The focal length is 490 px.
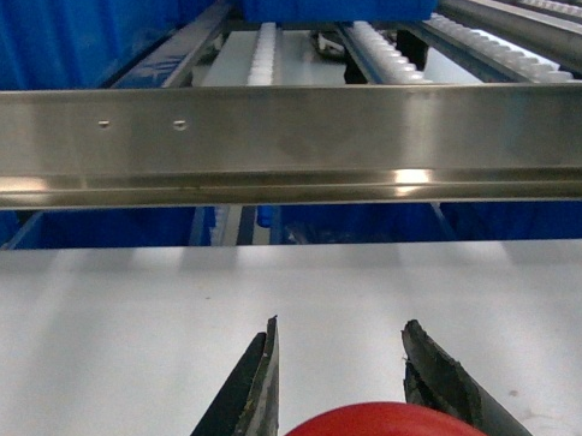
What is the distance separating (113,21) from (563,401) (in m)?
0.498

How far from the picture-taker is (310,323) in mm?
417

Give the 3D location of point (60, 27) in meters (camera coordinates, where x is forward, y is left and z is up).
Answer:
(0.370, 0.171, 0.143)

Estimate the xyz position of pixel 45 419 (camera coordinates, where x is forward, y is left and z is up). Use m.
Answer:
(0.351, 0.181, -0.149)

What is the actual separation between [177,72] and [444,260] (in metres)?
0.305

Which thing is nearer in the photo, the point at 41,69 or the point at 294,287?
the point at 41,69

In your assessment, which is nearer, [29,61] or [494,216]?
[29,61]

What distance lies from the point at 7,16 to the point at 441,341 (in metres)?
0.411

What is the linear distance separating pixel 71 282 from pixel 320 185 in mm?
256

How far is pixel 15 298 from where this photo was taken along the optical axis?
448 mm

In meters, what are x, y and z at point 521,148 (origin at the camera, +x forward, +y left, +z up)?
(0.395, -0.188, 0.057)

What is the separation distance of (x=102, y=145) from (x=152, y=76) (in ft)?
0.256

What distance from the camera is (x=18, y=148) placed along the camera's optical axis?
0.380 m

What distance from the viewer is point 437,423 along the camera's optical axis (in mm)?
70

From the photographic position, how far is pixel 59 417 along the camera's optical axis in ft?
1.157

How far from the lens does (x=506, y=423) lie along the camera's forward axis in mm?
64

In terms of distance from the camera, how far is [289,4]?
82.3 cm

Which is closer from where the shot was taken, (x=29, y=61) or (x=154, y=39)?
(x=29, y=61)

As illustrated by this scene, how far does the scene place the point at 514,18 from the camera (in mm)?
774

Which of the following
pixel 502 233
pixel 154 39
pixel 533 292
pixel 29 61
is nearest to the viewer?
pixel 29 61

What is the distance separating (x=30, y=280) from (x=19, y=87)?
0.191m

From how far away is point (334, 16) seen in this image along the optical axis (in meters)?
0.834

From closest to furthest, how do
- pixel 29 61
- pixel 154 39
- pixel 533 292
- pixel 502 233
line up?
pixel 29 61
pixel 533 292
pixel 154 39
pixel 502 233
